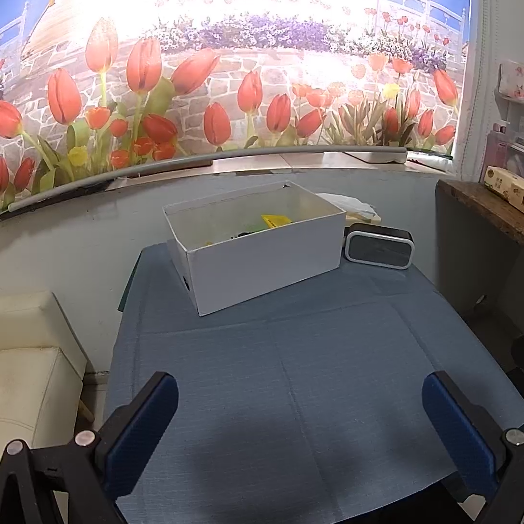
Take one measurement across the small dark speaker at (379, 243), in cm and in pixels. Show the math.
Physical span: about 7.9 cm
Edge pixels: (376, 265), (382, 226)
Span in the image = sqrt((382 - 376)^2 + (265 - 226)^2) = 39 px
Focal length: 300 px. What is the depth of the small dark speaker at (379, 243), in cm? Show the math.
Depth = focal length * physical span / span in the image = 300 * 7.9 / 39 = 60.8 cm
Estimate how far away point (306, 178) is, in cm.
72.4
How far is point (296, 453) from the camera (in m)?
0.290
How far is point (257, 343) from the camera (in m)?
0.419
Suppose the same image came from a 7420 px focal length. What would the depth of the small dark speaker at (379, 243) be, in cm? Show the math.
Depth = focal length * physical span / span in the image = 7420 * 7.9 / 39 = 1503.0 cm
